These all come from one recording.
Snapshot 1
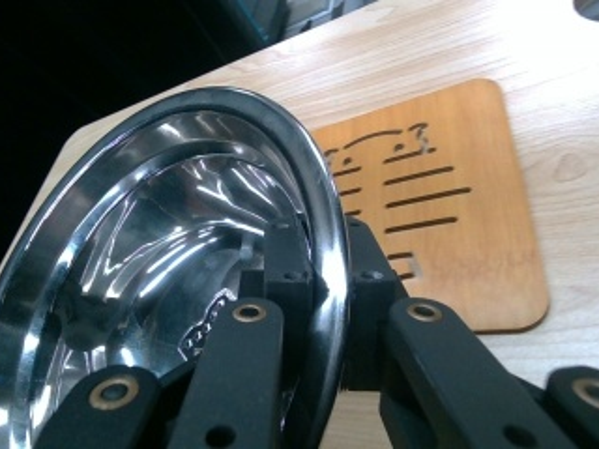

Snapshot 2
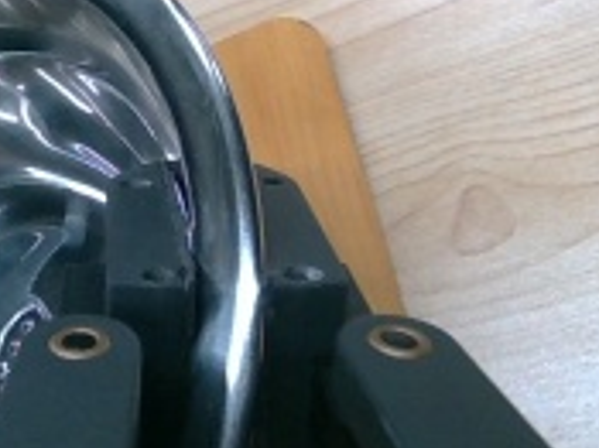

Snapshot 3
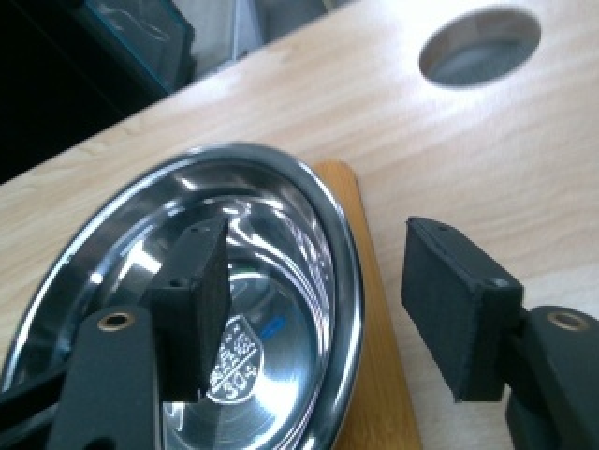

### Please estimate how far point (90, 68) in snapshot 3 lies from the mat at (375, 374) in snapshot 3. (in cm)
120.0 centimeters.

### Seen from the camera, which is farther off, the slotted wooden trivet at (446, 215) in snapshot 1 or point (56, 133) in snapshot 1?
Point (56, 133) in snapshot 1.

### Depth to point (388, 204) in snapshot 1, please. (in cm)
21.9 centimeters.

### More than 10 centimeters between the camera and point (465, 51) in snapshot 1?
Yes.

